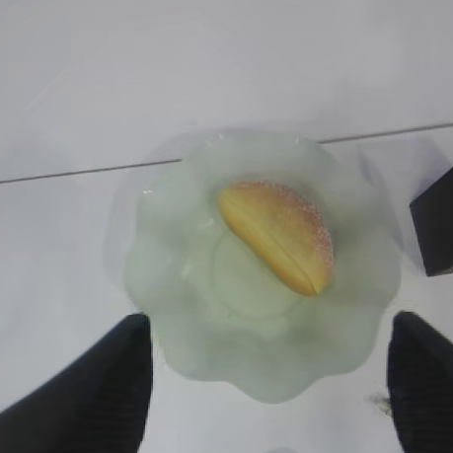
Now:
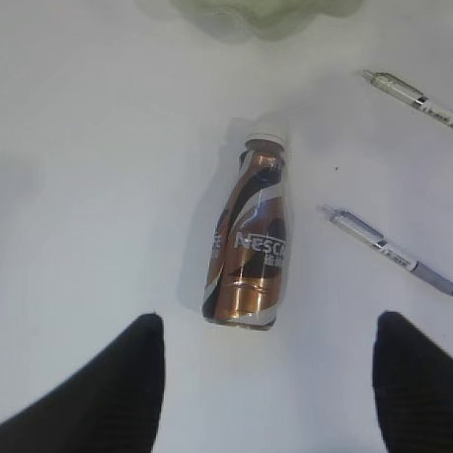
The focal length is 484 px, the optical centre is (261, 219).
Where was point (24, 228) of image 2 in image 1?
out of view
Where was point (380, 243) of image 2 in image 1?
out of view
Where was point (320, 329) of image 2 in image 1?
out of view
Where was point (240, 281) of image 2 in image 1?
out of view
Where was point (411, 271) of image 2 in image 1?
out of view
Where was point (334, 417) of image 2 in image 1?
out of view
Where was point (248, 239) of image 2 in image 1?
out of view
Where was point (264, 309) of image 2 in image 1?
out of view
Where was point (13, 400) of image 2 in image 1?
out of view
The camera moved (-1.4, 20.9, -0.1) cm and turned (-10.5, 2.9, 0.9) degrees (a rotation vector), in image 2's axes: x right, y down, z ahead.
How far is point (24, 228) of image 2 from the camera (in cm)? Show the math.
In image 1: out of view, so can't triangulate
Depth ≈ 39.2 cm
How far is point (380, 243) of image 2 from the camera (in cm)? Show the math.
In image 1: out of view, so can't triangulate
Depth ≈ 42.1 cm
